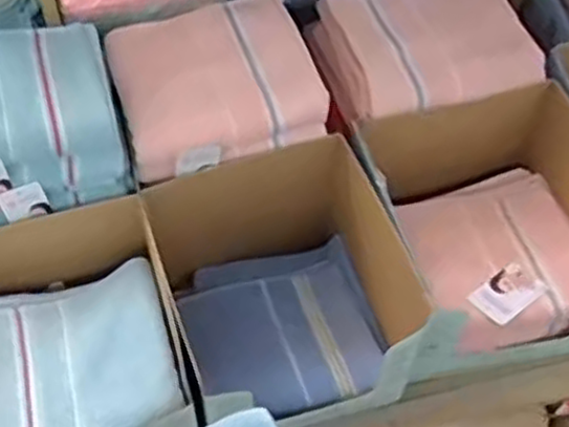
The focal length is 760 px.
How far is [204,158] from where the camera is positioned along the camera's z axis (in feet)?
2.348

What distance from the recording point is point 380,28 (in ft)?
2.692

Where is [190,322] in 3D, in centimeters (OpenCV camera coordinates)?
(-9.4, 10.9, 75.7)

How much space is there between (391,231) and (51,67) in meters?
0.349

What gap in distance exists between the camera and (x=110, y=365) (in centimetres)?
65.4

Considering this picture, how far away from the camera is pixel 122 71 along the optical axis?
726 millimetres

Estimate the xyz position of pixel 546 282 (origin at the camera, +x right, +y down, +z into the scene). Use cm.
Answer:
(24.7, 6.7, 77.2)

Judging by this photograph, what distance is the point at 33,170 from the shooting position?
2.175 feet

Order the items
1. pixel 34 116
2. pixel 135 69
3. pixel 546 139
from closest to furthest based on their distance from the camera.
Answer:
pixel 34 116
pixel 135 69
pixel 546 139

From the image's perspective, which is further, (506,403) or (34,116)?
(506,403)

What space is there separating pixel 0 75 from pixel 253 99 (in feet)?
0.763

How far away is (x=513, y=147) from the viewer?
2.795ft

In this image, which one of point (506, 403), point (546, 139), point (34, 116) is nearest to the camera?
point (34, 116)

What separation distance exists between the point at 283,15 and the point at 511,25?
0.756ft

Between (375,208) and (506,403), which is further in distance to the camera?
(506,403)

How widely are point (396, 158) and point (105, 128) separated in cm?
37.3

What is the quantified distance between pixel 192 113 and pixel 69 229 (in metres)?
0.162

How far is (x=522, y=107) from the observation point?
806mm

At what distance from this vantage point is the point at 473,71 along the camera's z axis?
784mm

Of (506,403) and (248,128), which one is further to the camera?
(506,403)

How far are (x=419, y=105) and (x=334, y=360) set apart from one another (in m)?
0.261

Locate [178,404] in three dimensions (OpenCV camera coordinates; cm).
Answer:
(-8.8, 16.0, 62.9)

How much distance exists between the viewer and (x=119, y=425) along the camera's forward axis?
0.617 meters
